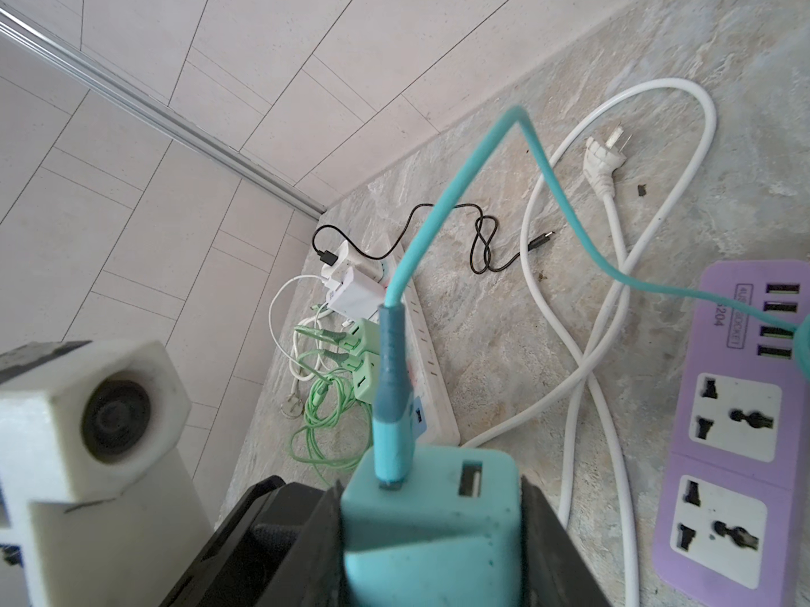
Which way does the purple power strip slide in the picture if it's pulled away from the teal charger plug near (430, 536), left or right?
right

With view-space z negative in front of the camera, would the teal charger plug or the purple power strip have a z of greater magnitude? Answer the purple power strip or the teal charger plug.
the purple power strip

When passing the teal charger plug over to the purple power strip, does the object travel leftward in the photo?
no

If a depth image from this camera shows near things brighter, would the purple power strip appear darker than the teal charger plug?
yes

